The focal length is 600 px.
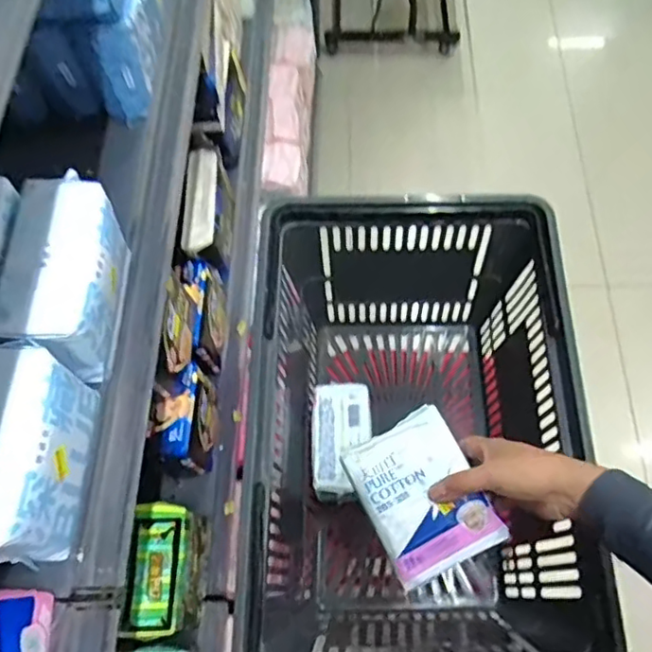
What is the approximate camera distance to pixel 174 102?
0.56 meters

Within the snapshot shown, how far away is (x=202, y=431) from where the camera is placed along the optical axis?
0.70 meters

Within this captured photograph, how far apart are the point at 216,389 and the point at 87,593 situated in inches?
14.39

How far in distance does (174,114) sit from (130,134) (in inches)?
2.02

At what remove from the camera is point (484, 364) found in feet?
2.68

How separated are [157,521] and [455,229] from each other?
451mm

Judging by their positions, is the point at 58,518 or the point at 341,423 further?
the point at 341,423

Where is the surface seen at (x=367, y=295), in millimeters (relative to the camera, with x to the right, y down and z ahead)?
(57, -41, 809)

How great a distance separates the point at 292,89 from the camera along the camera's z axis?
1.18m

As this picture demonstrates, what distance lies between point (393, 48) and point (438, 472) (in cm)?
139.3

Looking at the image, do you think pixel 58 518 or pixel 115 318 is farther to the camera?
pixel 115 318

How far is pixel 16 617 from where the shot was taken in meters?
0.35

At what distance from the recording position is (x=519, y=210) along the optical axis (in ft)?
2.10

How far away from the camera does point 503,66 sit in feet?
5.20

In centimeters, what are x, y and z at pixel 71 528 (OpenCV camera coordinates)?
(-15.9, 12.7, 39.1)

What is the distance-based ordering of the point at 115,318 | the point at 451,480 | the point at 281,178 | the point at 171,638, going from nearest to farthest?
1. the point at 115,318
2. the point at 451,480
3. the point at 171,638
4. the point at 281,178

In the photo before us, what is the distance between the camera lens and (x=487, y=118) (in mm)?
1635

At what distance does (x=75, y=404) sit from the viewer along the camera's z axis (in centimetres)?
39.0

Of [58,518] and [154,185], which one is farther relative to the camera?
[154,185]

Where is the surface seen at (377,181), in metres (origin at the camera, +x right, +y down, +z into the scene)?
(0.134, -0.376, 1.563)

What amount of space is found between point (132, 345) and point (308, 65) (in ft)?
3.06

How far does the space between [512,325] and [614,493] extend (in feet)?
1.00

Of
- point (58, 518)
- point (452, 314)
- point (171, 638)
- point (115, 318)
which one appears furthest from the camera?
point (452, 314)
